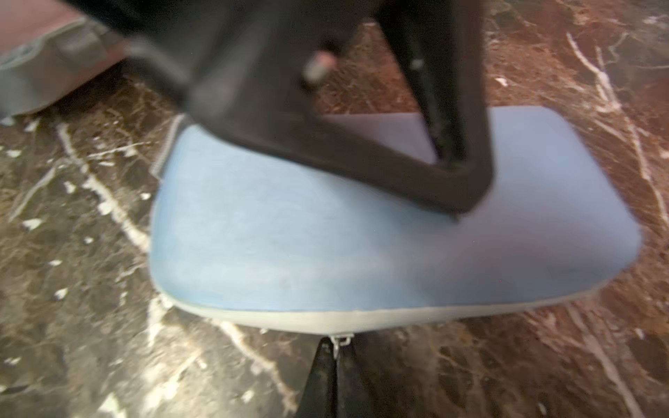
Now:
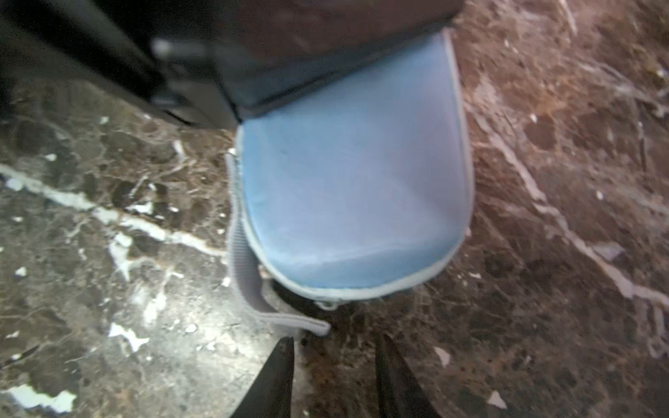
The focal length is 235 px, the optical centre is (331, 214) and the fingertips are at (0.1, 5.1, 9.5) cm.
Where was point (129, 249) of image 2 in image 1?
[166, 312]
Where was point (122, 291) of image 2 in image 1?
[138, 358]
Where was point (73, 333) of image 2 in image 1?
[67, 388]
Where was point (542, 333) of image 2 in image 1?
out of view
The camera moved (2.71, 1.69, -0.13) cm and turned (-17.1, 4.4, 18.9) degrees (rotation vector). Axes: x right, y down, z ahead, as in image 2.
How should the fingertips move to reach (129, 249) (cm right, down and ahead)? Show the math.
Same point in image 1: (166, 312)
Lens distortion: small
Corrected for the turn = (166, 312) rotated by (17.1, -4.4, -18.9) degrees = (185, 288)
Disparity in x = 185 - 129 = 56 px
Pixels from centre = 185 - 331 = -146 px
Depth = (focal length · move right - pixels from centre · move ahead) / disparity = (235 · 2.71 - (-146) · (-0.13)) / 56 = (636.85 - 18.98) / 56 = 617.87 / 56 = 11.0 cm
Right of the camera = (x - centre x) · depth / focal length = (129 - 331) · 11.0 / 235 = -9.5 cm
Down from the camera = (y - centre y) · depth / focal length = (249 - 214) · 11.0 / 235 = 1.6 cm
Offset = (right, down, depth) - fingertips = (-9.5, 1.6, 11.0) - (0.1, 5.1, 9.5) = (-9.6, -3.5, 1.5) cm
Would the fingertips close on that exact spot? no
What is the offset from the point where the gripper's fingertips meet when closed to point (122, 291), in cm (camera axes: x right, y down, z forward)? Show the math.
Same point in image 1: (138, 358)
Lens distortion: small
Corrected for the turn = (138, 358) rotated by (17.1, -4.4, -18.9) degrees = (182, 329)
Disparity in x = 182 - 122 = 60 px
Pixels from centre = 182 - 331 = -149 px
Depth = (focal length · move right - pixels from centre · move ahead) / disparity = (235 · 2.71 - (-149) · (-0.13)) / 60 = (636.85 - 19.37) / 60 = 617.48 / 60 = 10.3 cm
Right of the camera ≈ -9.2 cm
Down from the camera ≈ 3.2 cm
Offset = (right, down, depth) - fingertips = (-9.2, 3.2, 10.3) - (0.1, 5.1, 9.5) = (-9.3, -1.9, 0.8) cm
Would the fingertips close on that exact spot? no
